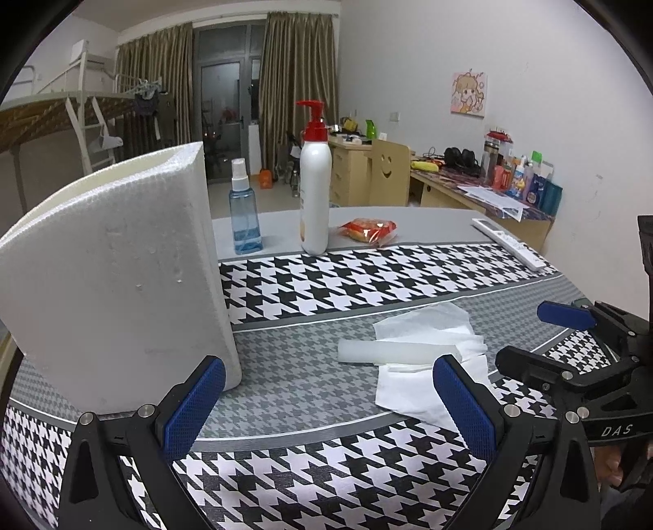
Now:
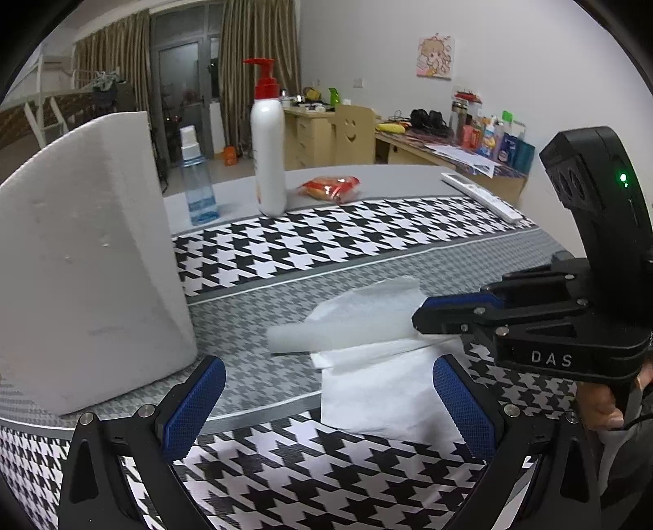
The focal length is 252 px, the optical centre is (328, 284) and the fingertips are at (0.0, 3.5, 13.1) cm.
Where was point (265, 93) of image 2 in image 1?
[315, 136]
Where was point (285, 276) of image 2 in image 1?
[325, 315]
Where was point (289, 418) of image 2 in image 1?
[321, 443]
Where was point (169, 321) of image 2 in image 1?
[224, 349]
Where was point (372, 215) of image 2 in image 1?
[407, 260]
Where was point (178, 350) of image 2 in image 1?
[230, 375]
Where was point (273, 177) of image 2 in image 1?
[318, 218]
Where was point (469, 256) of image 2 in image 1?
[494, 305]
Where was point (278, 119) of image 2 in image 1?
[327, 162]
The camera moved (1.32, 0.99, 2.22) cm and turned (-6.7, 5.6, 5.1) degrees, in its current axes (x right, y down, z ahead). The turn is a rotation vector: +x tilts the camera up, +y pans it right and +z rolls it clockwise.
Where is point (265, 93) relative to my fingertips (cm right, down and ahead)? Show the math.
Same point in image 1: (315, 136)
Lens distortion: too large to triangulate
Depth by eye ≈ 21.2 cm
Right of the camera ≈ -6.9 cm
Down from the camera ≈ -20.9 cm
From the fingertips = (right, down, depth) - fingertips = (-6.9, -20.9, 21.2) - (0.0, 3.5, 13.1) = (-6.9, -24.4, 8.1) cm
Between the fingers? no
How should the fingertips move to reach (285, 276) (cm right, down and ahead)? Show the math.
Same point in image 1: (325, 315)
Lens distortion: small
With the camera's turn undone = (325, 315) rotated by (6.7, -5.6, -5.1) degrees = (302, 287)
Shift in x = 302 - 285 = 17 px
Pixels from centre = 302 - 328 = -26 px
Depth = (focal length × move right - pixels from centre × move ahead) / shift = (252 × 1.32 - (-26) × 2.22) / 17 = (332.64 - (-57.72)) / 17 = 390.36 / 17 = 23.0 cm
Right of the camera = (x - centre x) × depth / focal length = (285 - 328) × 23.0 / 252 = -3.9 cm
Down from the camera = (y - centre y) × depth / focal length = (276 - 284) × 23.0 / 252 = -0.7 cm
From the fingertips = (right, down, depth) - fingertips = (-3.9, -0.7, 23.0) - (0.0, 3.5, 13.1) = (-3.9, -4.2, 9.9) cm
Between the fingers? no
